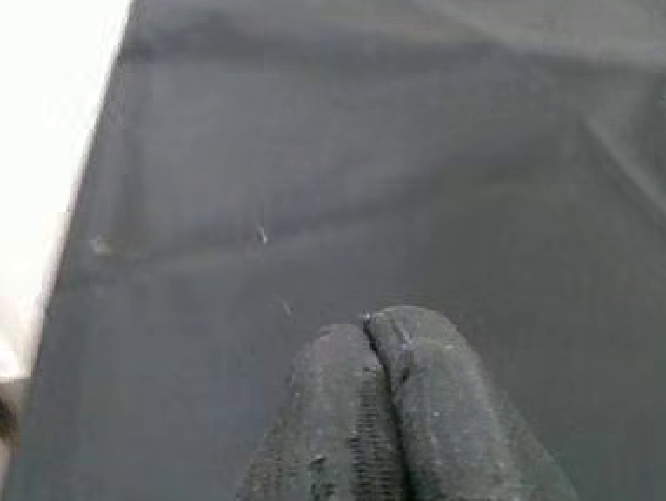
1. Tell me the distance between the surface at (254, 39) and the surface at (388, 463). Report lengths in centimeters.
38.2 centimeters or so.
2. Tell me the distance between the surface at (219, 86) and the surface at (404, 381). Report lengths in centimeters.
32.4 centimeters or so.
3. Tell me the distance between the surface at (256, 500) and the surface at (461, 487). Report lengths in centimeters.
1.9 centimeters or so.
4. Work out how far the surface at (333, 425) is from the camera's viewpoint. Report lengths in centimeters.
The surface at (333, 425) sits about 6.7 centimeters away.
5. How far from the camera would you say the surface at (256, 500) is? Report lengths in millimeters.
Around 64 millimeters.
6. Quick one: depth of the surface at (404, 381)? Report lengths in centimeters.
7.4 centimeters or so.
